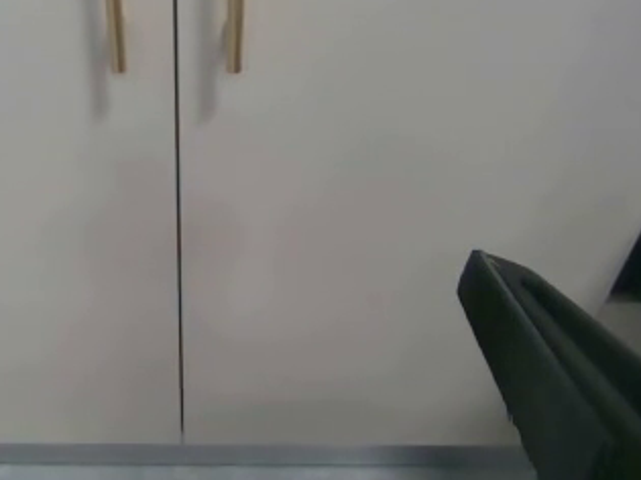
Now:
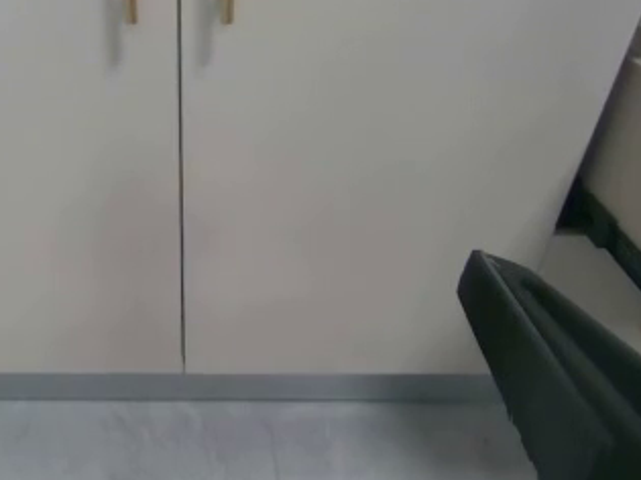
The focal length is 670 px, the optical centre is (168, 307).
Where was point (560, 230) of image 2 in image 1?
[618, 295]
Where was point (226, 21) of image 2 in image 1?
[233, 69]
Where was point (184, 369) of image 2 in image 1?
[183, 439]
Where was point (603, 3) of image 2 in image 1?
out of view
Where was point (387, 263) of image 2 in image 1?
[414, 331]
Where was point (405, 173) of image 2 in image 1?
[439, 236]
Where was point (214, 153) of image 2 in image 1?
[217, 214]
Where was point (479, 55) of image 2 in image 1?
[532, 105]
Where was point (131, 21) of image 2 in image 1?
[118, 68]
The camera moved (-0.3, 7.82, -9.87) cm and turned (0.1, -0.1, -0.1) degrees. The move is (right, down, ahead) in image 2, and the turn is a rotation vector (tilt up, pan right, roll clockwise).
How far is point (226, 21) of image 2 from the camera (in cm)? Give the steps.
Match in image 1: (233, 69)
Lens distortion: small
Without the rotation = (233, 69) rotated by (-0.1, 0.1, 0.1) degrees = (235, 70)
Shift in y = 70 - 21 = 49 px
Pixels from centre = 70 - 307 = -237 px
Depth = (focal length * move down - pixels from centre * move ahead) / shift = (670 * 7.82 - (-237) * (-9.87)) / 49 = (5239.4 - 2339.19) / 49 = 2900.21 / 49 = 59.2 cm
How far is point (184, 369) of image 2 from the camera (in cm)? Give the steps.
Match in image 1: (183, 439)
Lens distortion: small
Without the rotation = (183, 439) rotated by (-0.1, 0.1, 0.1) degrees = (184, 440)
Shift in y = 440 - 369 = 71 px
Pixels from centre = 440 - 307 = 133 px
Depth = (focal length * move down - pixels from centre * move ahead) / shift = (670 * 7.82 - 133 * (-9.87)) / 71 = (5239.4 - (-1312.71)) / 71 = 6552.11 / 71 = 92.3 cm
